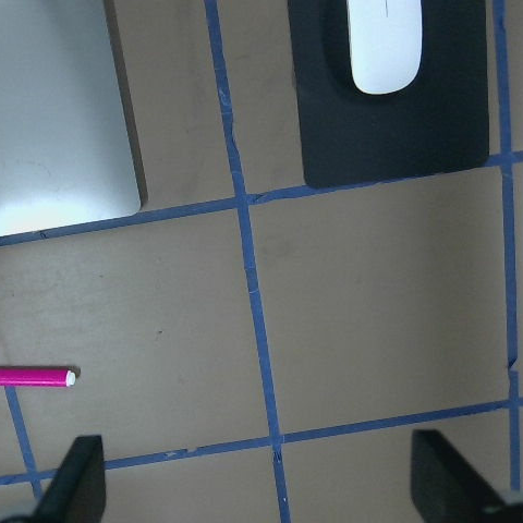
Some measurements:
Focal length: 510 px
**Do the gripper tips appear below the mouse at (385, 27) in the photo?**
yes

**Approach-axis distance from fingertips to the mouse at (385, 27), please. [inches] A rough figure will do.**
about 11in

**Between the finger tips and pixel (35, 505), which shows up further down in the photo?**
pixel (35, 505)

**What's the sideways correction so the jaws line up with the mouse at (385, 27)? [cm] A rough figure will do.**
right 12cm

